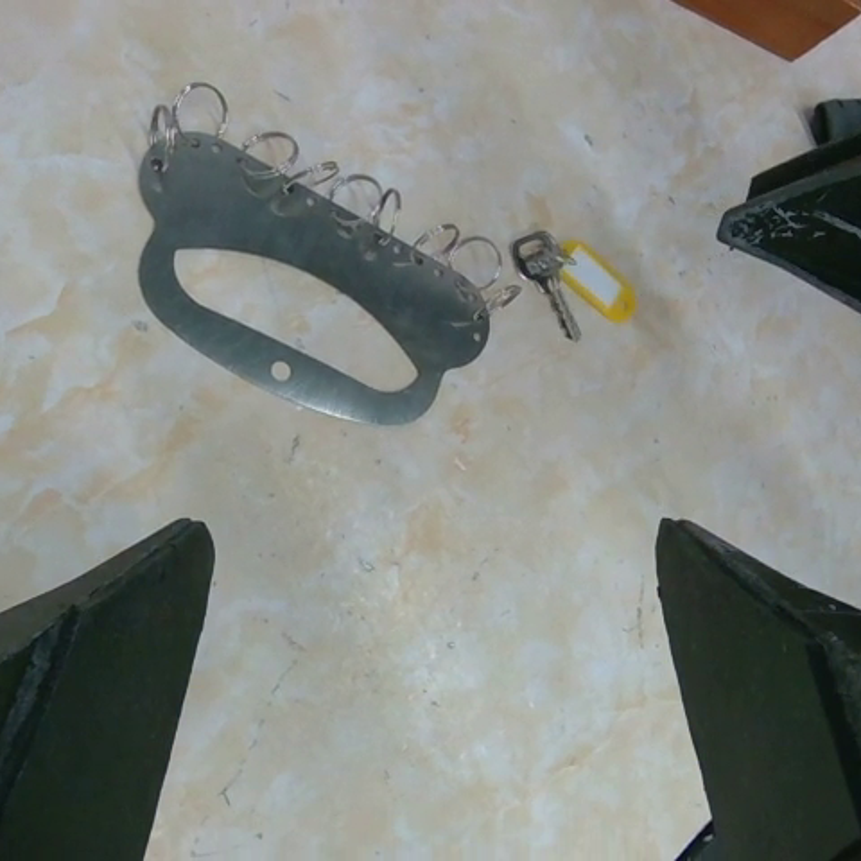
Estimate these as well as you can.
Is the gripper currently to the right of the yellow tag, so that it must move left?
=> no
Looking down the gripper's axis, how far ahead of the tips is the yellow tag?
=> Around 21.3 cm to go.
